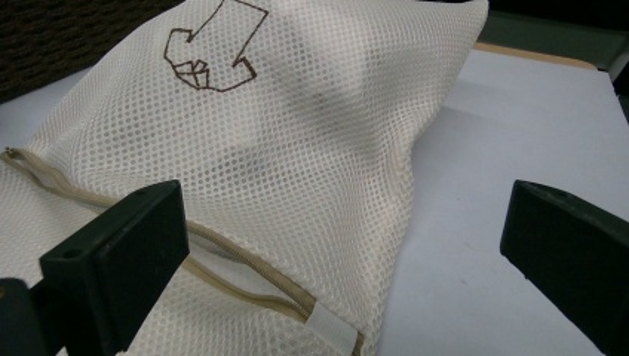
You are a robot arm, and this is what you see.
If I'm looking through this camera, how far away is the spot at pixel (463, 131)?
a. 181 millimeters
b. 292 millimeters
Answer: b
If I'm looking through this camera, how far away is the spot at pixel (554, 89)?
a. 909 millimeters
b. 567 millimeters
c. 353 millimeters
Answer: c
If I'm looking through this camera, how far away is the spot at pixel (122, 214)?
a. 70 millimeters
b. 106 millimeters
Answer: a
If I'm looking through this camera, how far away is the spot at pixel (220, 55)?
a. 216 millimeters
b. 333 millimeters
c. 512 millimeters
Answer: a
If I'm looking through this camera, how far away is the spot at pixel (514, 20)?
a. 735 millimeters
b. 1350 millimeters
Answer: b
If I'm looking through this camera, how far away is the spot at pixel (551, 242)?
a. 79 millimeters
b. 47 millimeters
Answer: a
